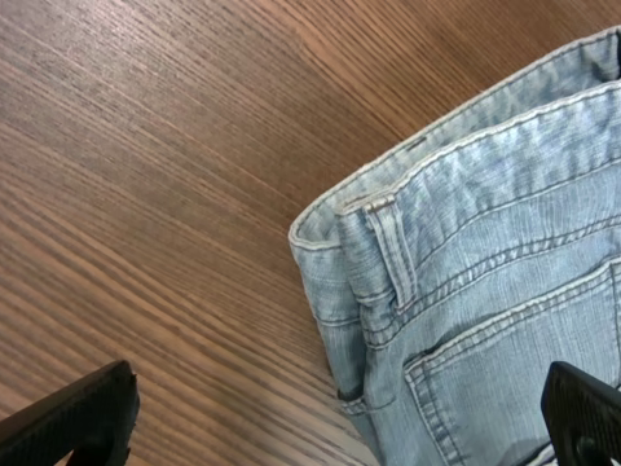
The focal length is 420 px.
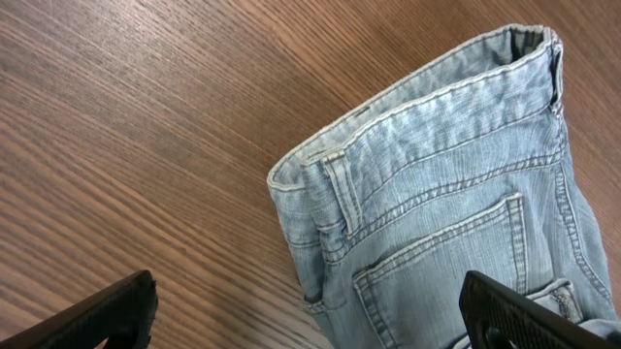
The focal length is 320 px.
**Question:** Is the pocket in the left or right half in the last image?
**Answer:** right

